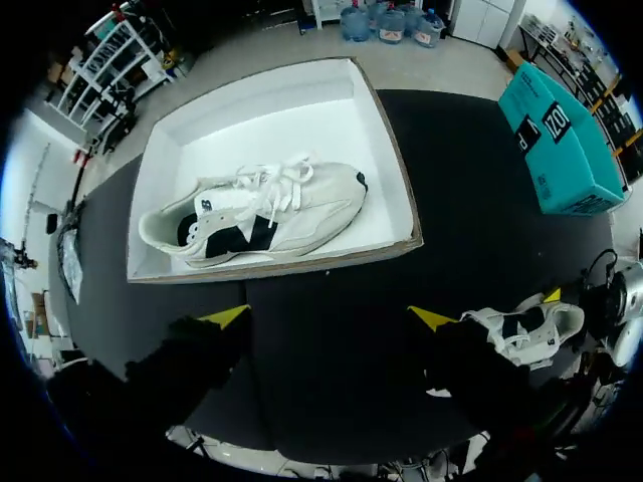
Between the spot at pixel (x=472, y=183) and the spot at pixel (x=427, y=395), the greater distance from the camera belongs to the spot at pixel (x=472, y=183).
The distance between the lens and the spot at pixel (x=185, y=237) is 10.1 inches.
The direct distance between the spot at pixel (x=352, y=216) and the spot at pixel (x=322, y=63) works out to 9.4 inches.
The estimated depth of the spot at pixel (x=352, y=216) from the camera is 9.9 inches.
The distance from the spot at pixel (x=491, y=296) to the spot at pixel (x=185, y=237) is 18.4 inches.
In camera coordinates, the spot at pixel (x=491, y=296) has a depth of 9.5 inches.
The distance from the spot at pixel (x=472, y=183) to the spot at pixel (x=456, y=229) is 3.6 inches.
